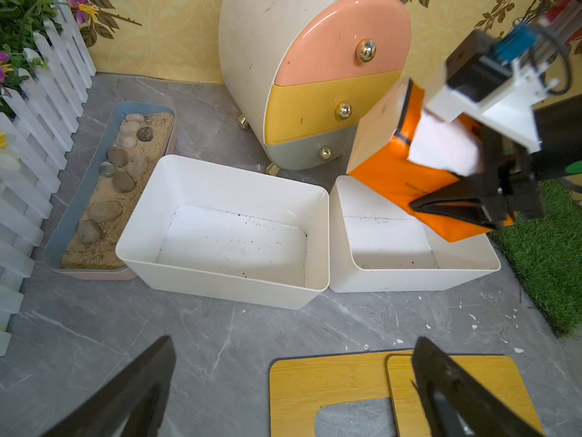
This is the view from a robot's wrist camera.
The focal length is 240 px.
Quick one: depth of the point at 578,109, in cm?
The depth is 18.7 cm.

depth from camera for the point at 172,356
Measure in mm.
It's roughly 99 mm from the lens.

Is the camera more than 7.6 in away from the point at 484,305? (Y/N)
Y

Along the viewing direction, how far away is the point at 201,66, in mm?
Looks like 513 mm.

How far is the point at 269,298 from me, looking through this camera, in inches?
The depth is 11.5 in.

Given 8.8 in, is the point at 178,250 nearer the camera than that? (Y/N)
N

